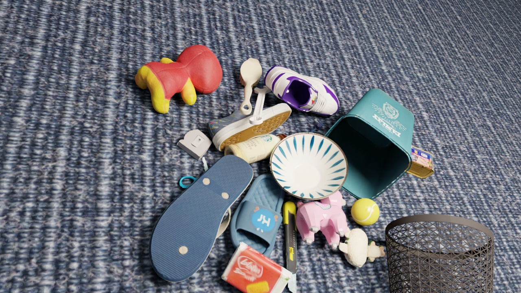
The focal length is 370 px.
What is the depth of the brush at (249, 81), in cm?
93.5
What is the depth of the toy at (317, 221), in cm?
84.0
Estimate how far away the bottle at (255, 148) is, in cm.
88.6
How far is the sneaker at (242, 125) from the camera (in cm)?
91.3
